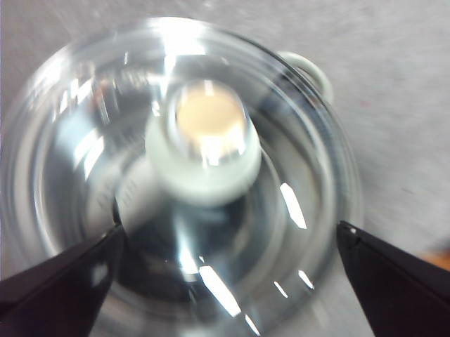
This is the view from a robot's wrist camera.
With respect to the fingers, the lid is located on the left.
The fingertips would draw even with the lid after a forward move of 6.7 centimeters.
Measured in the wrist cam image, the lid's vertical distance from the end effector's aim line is 3.1 centimeters up.
